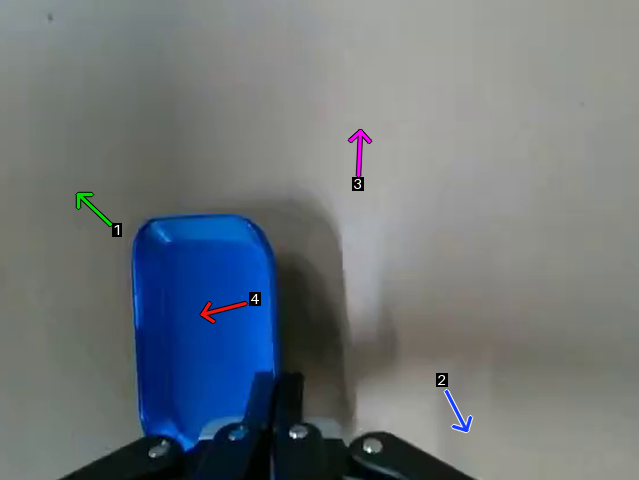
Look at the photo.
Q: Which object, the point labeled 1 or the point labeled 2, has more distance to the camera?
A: The farther one is the point labeled 1.
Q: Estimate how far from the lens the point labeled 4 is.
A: Looks like 7.0 inches.
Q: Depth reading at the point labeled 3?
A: 6.1 inches from the camera.
